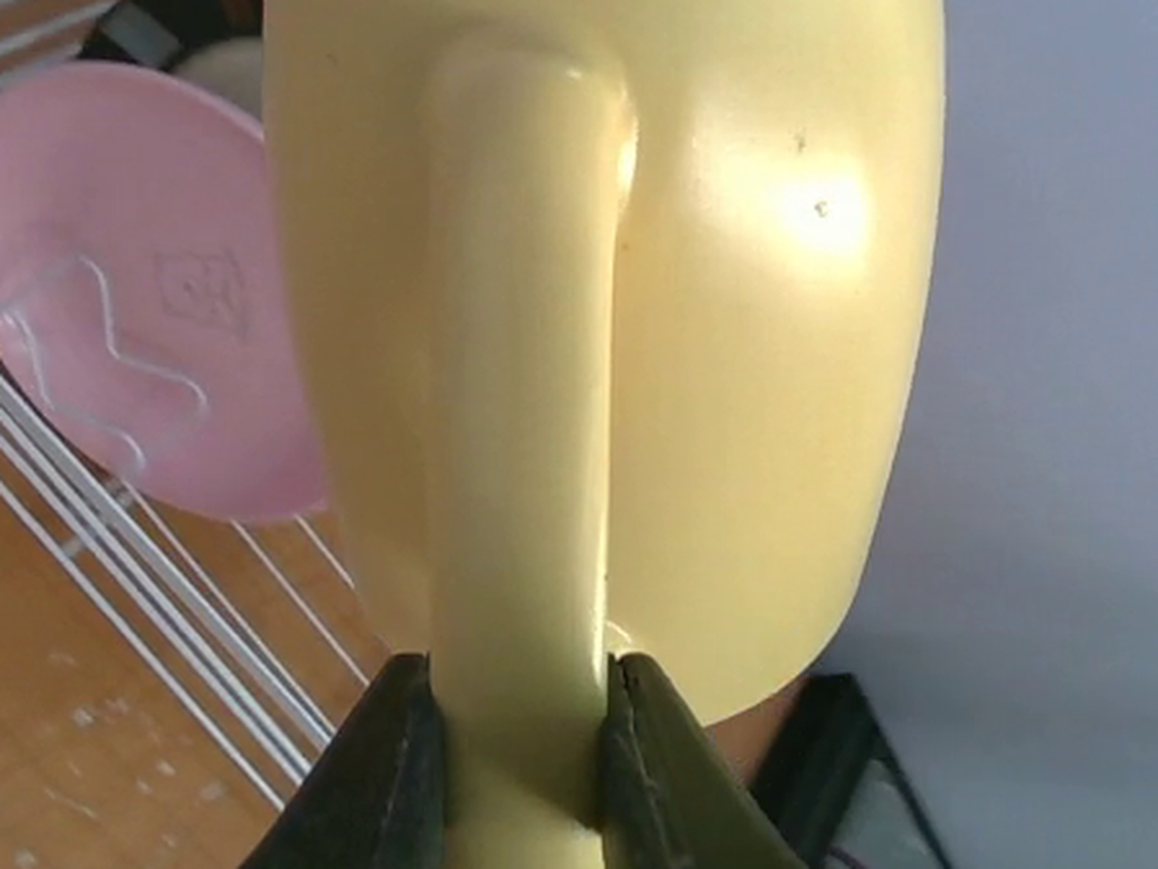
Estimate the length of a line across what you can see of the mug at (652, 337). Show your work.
Real span ≈ 6.9 cm
Opposite edges: (300, 354), (922, 325)
Span in the image = √((922 - 300)² + (354 - 325)²) = 623 px
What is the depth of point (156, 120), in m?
0.358
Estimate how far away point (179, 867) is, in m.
0.429
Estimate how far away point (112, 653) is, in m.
0.441
